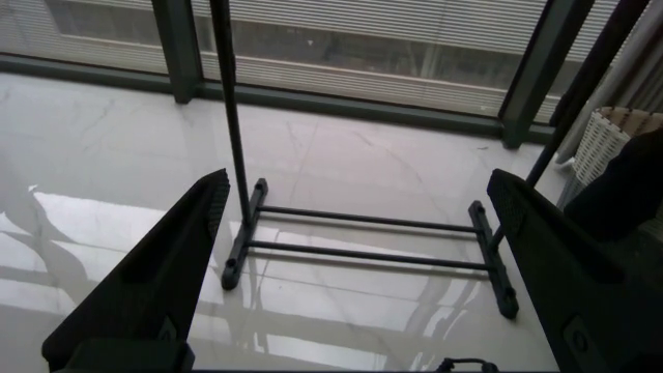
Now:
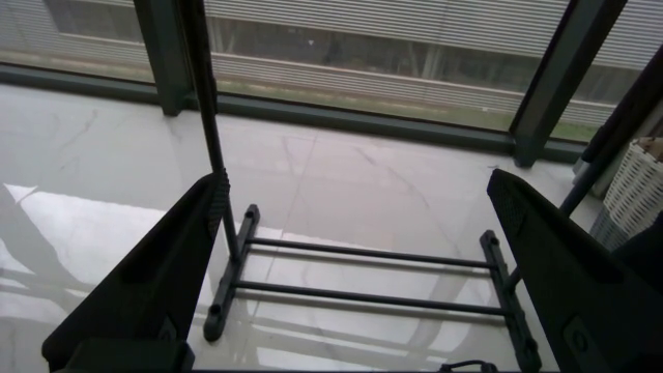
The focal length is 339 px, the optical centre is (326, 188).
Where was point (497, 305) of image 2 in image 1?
[482, 261]
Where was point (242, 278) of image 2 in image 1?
[254, 238]
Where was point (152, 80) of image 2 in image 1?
[166, 71]
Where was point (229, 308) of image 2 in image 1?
[243, 263]
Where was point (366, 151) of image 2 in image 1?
[364, 134]
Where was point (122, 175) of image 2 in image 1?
[141, 154]
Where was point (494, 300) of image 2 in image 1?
[479, 258]
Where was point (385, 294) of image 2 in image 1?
[382, 253]
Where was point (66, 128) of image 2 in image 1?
[87, 114]
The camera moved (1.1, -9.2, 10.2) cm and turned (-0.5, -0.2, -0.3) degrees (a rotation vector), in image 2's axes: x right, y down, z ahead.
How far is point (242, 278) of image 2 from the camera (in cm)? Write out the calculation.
In image 1: (254, 238)
Lens distortion: small
Without the rotation = (254, 238) rotated by (0.5, 0.2, 0.3) degrees = (255, 235)
Shift in y = 235 - 278 = -43 px
Pixels from centre = 235 - 188 = 47 px
Depth = (focal length * move down - pixels from centre * move ahead) / shift = (339 * (-9.2) - 47 * 10.2) / (-43) = (-3118.8 - 479.4) / (-43) = -3598.2 / (-43) = 83.7 cm
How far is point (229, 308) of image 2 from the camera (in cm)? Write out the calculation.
In image 1: (243, 263)
Lens distortion: small
Without the rotation = (243, 263) rotated by (0.5, 0.2, 0.3) degrees = (244, 259)
Shift in y = 259 - 308 = -49 px
Pixels from centre = 259 - 188 = 71 px
Depth = (focal length * move down - pixels from centre * move ahead) / shift = (339 * (-9.2) - 71 * 10.2) / (-49) = (-3118.8 - 724.2) / (-49) = -3843 / (-49) = 78.4 cm
